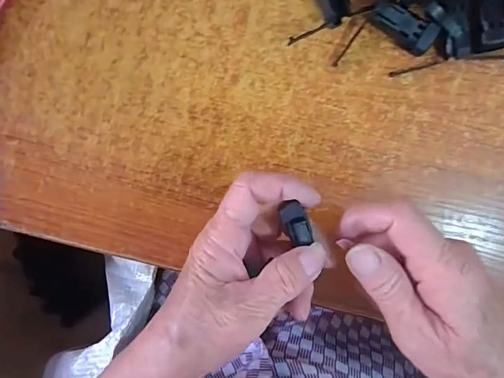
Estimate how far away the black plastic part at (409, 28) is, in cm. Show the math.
Opposite edges: (371, 10), (433, 45)
True size ≈ 4.9 cm
Size in the image = √((433 - 371)² + (45 - 10)²) = 71 px
Focal length ≈ 370 px
Depth = focal length · true size / size in the image = 370 · 4.9 / 71 = 25.5 cm
